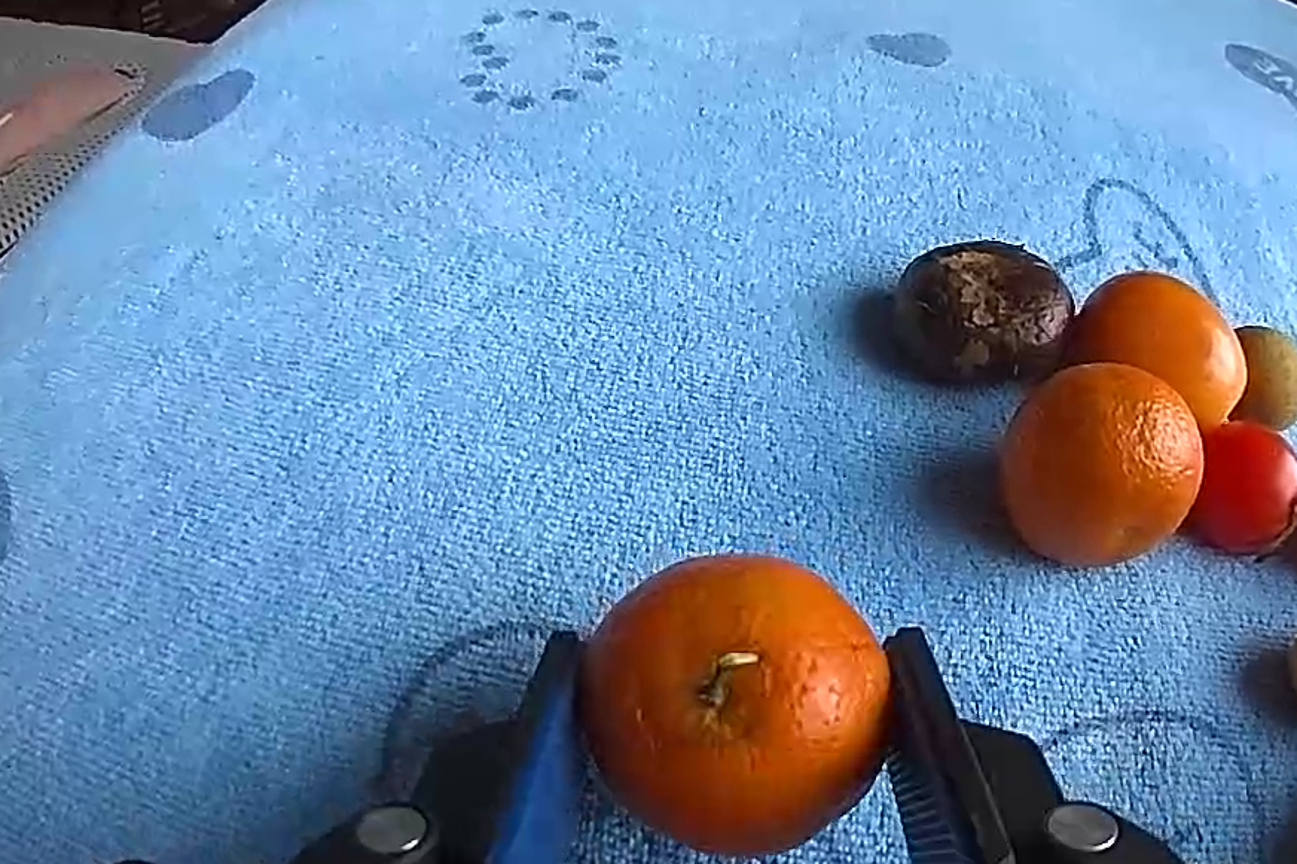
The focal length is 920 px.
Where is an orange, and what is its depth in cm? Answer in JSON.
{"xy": [734, 701], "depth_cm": 9.7}
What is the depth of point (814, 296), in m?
0.207
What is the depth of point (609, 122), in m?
0.239
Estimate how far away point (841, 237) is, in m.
0.225
